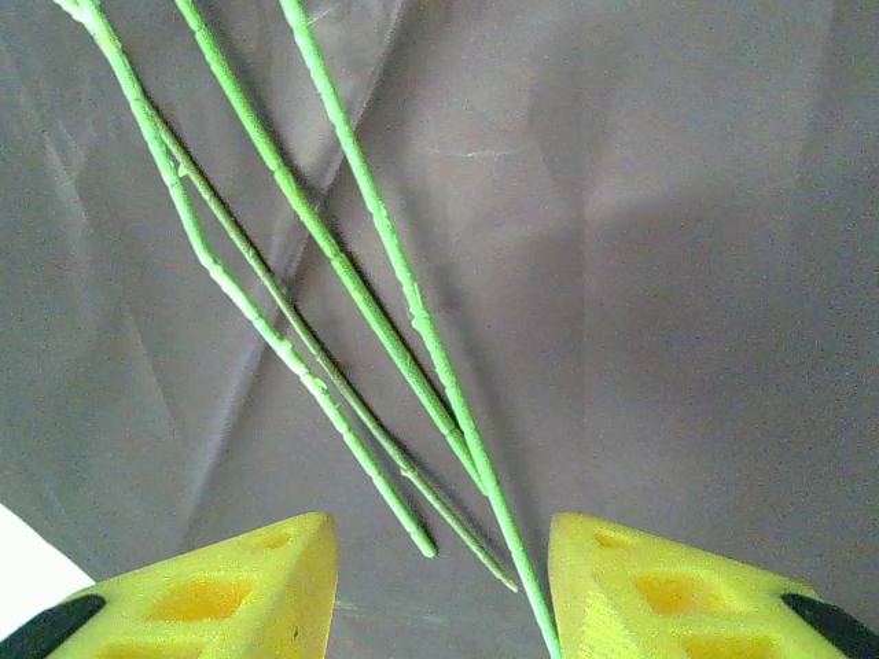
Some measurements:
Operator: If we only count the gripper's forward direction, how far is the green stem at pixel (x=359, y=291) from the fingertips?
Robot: ~4.5in
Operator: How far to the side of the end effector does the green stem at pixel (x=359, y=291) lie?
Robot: 1.1in left
